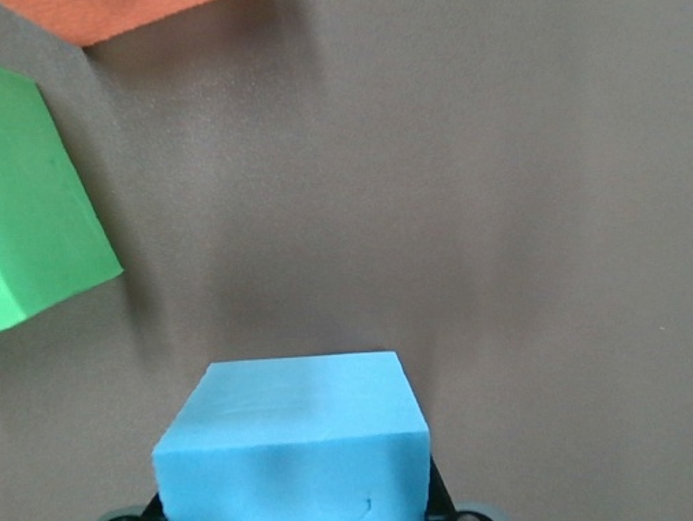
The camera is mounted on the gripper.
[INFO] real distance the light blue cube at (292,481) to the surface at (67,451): 10.1cm.
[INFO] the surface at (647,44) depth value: 16.5cm.
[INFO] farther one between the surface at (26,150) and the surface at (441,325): The surface at (441,325).
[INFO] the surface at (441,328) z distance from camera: 17.5cm.
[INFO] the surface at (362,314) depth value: 17.2cm.
